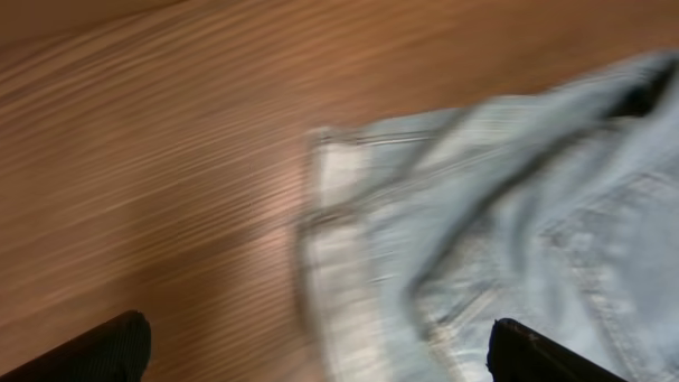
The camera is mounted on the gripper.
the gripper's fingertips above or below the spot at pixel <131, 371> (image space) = above
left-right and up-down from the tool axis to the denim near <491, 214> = 0.132 m to the right and 0.060 m down
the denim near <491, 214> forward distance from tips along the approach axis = 0.179 m
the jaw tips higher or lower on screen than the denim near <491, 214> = lower
